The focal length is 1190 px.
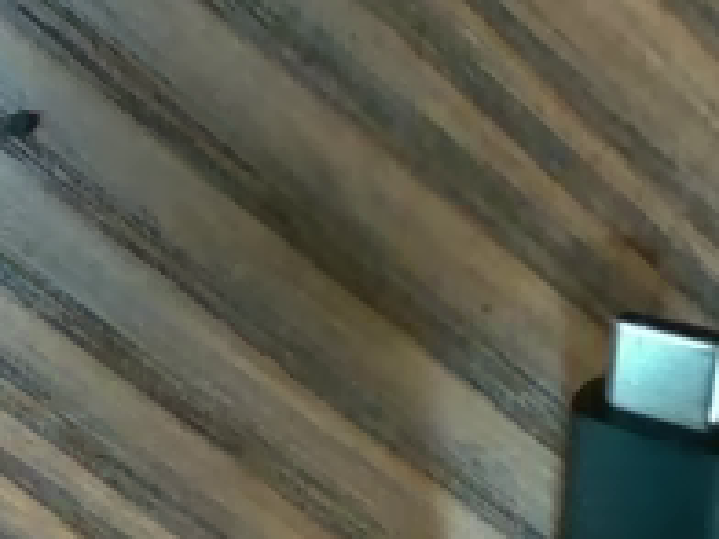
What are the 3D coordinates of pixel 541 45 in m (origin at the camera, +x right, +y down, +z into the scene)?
(0.012, -0.014, 0.074)

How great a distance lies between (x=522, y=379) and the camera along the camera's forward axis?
84 mm

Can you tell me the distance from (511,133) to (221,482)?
0.034 metres

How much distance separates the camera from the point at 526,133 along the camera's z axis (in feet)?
0.252

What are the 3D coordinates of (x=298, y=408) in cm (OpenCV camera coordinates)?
(-0.4, 1.0, 8.7)

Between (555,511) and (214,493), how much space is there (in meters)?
0.025

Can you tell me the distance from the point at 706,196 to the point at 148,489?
0.046 meters

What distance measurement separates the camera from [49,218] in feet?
0.276

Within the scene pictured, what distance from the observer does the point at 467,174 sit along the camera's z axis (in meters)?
0.078

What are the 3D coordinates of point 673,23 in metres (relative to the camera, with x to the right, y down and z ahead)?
(0.020, -0.015, 0.073)

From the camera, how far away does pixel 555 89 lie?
75 mm

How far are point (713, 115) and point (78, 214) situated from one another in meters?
0.042

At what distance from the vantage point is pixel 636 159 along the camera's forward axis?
0.250ft

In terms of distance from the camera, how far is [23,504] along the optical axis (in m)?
0.094

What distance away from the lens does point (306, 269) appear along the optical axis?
0.272 ft

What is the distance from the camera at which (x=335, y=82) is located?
7.7cm

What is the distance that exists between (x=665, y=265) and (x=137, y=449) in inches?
1.59
